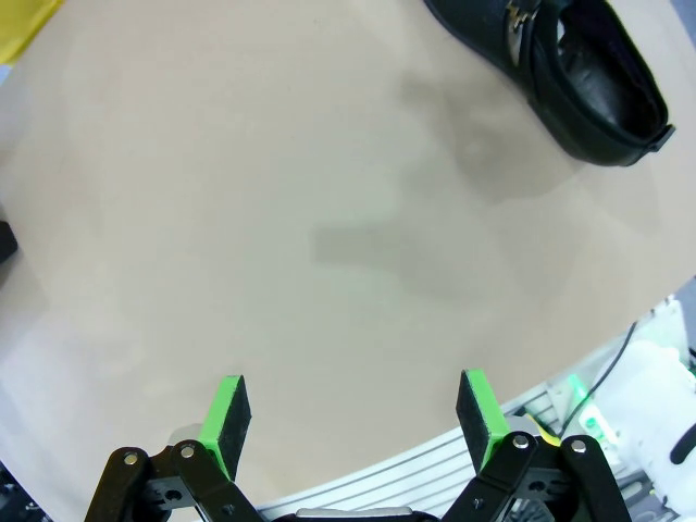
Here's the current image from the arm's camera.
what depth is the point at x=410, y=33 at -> The point at x=410, y=33 sits about 265 millimetres away.
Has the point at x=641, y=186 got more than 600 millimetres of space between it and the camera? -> no
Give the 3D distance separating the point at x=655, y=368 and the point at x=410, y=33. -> Straight line: 486 millimetres.
